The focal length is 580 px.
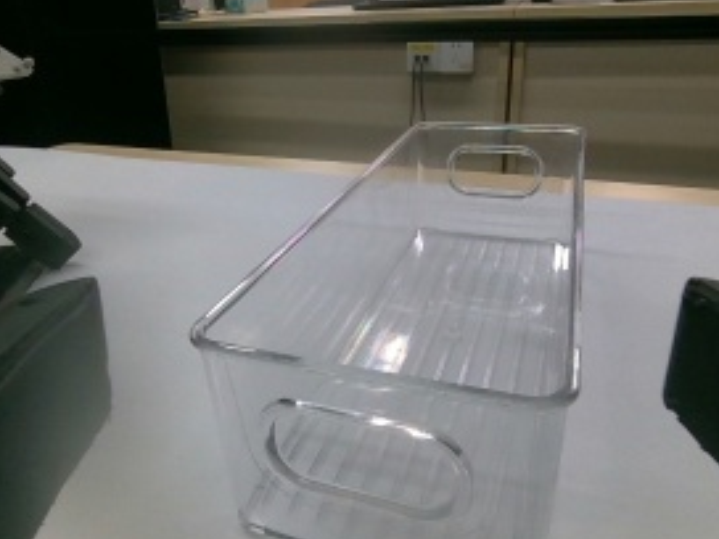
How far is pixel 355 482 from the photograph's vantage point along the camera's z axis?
0.184m

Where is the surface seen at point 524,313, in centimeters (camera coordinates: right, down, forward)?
(8.4, 2.2, 29.7)

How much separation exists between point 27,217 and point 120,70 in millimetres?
1231

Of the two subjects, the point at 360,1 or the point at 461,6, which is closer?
the point at 461,6

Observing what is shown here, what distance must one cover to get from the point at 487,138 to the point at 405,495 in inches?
9.20

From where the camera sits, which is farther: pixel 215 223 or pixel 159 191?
pixel 159 191

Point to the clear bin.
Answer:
(395,339)

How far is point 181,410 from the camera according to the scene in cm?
23.7

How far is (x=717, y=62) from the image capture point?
131.4 centimetres

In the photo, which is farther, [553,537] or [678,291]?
[678,291]

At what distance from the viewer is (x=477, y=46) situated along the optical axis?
57.05 inches

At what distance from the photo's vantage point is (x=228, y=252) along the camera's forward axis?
0.375 meters

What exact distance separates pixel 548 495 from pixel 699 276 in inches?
9.23

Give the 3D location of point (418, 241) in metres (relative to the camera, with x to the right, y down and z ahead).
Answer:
(0.038, -0.018, 0.371)

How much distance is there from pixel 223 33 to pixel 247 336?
1.648 m

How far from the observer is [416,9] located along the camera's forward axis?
1469 mm

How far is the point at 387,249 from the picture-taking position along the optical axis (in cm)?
32.5

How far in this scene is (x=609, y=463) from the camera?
207mm
